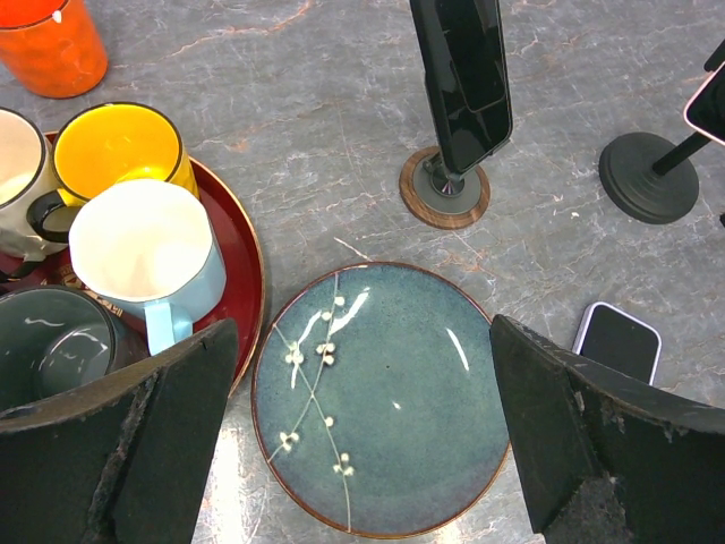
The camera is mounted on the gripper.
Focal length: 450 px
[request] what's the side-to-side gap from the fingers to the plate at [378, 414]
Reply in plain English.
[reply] Roughly 10 mm right for the plate at [378, 414].
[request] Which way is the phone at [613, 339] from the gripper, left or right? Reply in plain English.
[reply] Hmm, right.
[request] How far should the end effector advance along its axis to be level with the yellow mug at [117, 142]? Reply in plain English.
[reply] The yellow mug at [117, 142]: 217 mm.
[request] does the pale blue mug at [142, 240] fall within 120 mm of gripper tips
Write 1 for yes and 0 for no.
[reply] 0
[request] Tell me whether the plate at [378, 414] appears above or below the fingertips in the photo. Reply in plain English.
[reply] In the photo, the plate at [378, 414] is below the fingertips.
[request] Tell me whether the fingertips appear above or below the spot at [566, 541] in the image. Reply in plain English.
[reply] In the image, the fingertips are above the spot at [566, 541].
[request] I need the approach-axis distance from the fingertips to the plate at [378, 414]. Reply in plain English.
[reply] Around 61 mm to go.
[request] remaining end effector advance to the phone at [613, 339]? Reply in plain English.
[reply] It's 134 mm.
